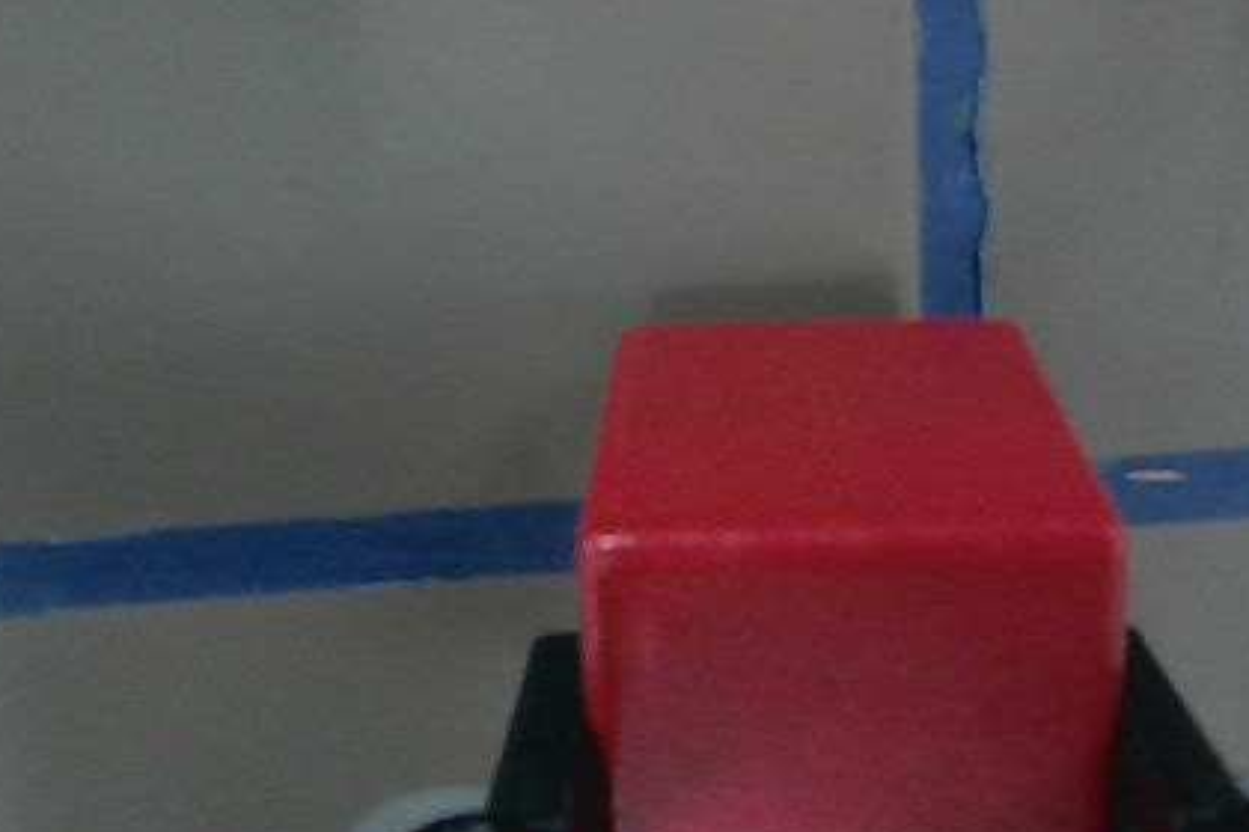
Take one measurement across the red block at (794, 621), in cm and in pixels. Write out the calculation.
Physical span: about 5.0 cm
Endpoints: (584, 621), (1122, 621)
Span in the image = 1122 - 584 = 538 px
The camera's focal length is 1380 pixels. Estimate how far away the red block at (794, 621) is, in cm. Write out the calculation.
Distance from the camera = focal length * physical span / span in the image = 1380 * 5.0 / 538 = 12.8 cm
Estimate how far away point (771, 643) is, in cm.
12.7
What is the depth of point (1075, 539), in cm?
12.8
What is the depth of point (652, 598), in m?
0.125
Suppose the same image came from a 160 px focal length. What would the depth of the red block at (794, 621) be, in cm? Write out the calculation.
Distance from the camera = focal length * physical span / span in the image = 160 * 5.0 / 538 = 1.5 cm
